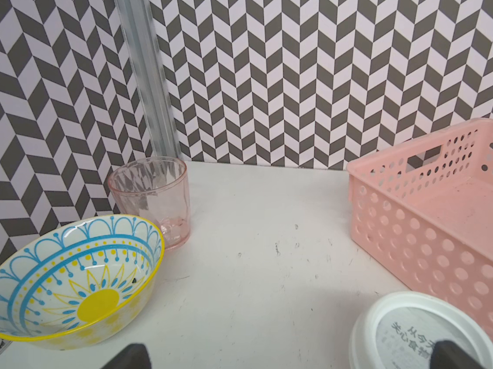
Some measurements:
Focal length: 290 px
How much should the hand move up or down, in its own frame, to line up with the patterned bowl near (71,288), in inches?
Down: 4.1in
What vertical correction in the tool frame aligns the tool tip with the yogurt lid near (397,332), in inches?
Down: 1.9in
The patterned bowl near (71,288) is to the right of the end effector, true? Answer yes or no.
No
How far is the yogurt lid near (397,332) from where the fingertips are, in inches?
Approximately 3.6in
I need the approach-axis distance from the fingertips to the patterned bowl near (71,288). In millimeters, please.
Approximately 120mm
